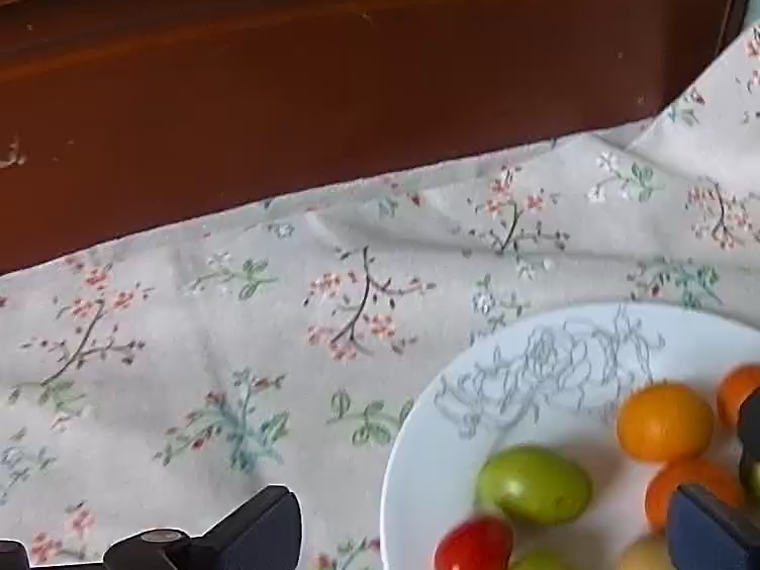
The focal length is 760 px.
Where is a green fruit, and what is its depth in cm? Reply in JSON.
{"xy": [536, 486], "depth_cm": 23.3}
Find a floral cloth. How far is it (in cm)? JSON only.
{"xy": [83, 384], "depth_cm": 26.8}
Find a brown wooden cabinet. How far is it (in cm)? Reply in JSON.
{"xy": [302, 53], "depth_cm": 29.4}
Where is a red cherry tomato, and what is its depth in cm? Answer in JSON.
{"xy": [472, 554], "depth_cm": 21.2}
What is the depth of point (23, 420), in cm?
25.3
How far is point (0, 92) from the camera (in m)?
0.237
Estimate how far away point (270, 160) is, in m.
0.325
